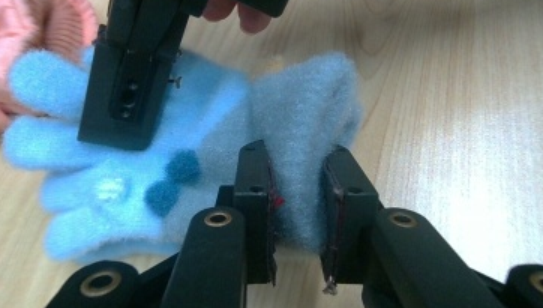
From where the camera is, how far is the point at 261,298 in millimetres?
121

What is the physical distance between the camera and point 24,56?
10.6 cm

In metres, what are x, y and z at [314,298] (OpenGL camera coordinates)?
(0.016, -0.053, -0.118)

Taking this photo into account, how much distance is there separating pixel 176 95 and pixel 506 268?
132 mm

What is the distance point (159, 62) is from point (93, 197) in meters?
0.048

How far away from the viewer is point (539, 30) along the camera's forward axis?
0.154 meters

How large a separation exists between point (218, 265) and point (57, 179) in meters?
0.091

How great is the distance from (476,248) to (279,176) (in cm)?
7.9

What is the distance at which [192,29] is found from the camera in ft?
0.660

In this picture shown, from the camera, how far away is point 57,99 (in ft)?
0.358

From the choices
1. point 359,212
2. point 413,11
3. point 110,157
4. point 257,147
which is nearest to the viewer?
point 359,212

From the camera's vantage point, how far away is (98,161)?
0.116 meters

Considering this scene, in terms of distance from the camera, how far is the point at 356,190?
0.076 meters

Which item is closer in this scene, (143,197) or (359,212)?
(359,212)

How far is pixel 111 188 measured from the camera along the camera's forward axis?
0.101 meters

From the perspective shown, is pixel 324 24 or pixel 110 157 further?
pixel 324 24

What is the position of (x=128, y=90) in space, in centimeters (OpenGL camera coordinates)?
(-4.6, 2.0, -10.3)

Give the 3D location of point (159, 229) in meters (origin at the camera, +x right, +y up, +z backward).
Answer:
(-0.034, -0.023, -0.099)

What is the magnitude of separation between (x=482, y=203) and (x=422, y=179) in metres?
0.022

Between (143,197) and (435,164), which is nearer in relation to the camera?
(143,197)

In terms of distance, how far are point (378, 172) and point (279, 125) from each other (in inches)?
2.36

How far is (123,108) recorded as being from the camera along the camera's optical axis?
106mm

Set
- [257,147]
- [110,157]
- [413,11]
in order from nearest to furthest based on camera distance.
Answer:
[257,147] → [110,157] → [413,11]
